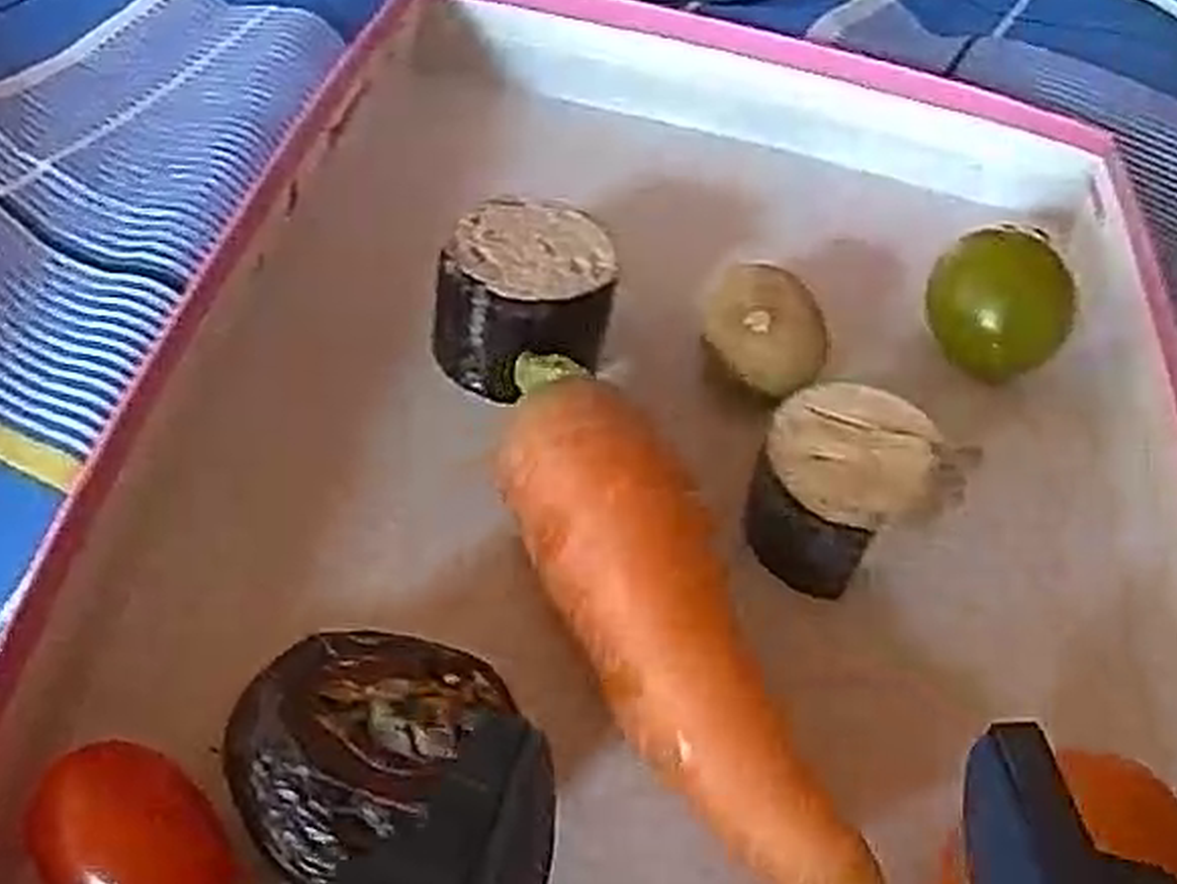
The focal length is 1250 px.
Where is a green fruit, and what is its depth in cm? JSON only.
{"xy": [1006, 298], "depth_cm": 25.7}
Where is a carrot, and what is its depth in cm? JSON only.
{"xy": [613, 526], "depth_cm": 18.6}
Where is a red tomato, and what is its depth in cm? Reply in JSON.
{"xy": [130, 846], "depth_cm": 13.5}
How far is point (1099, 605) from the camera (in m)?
0.236
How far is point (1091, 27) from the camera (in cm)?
42.1
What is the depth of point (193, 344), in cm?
19.6
